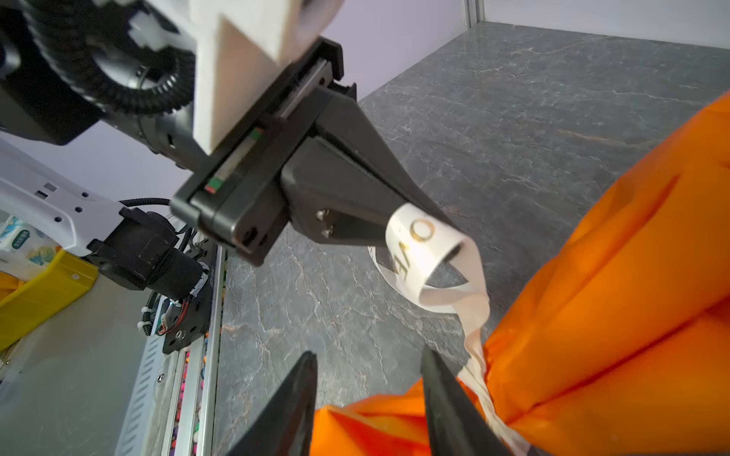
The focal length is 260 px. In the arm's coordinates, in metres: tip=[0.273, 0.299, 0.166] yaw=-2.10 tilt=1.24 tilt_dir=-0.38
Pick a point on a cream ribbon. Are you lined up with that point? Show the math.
Cream ribbon: pixel (422, 239)
Going straight down, the gripper lands at: (444, 420)
Offset right in the picture ≈ 0.030 m, after correcting for the viewing angle (in raw pixels, the point is left of the landing spot)
Offset up in the picture ≈ 0.032 m
Picture right, in the arm's axes = (cos(yaw), sin(yaw)) = (cos(-2.10), sin(-2.10)) = (-0.505, -0.863)
Picture up, in the arm's axes = (-sin(yaw), cos(yaw)) = (0.863, -0.505)
Move = offset right * picture right + offset up * picture up = 0.030 * (-0.505, -0.863) + 0.032 * (0.863, -0.505) = (0.012, -0.042) m
Target = tip + move = (0.273, 0.299) + (0.012, -0.042) = (0.285, 0.257) m
Length of the move = sqrt(0.012^2 + (-0.042)^2) = 0.044 m
Lined up (within 0.02 m)? 0.044 >= 0.02, so no
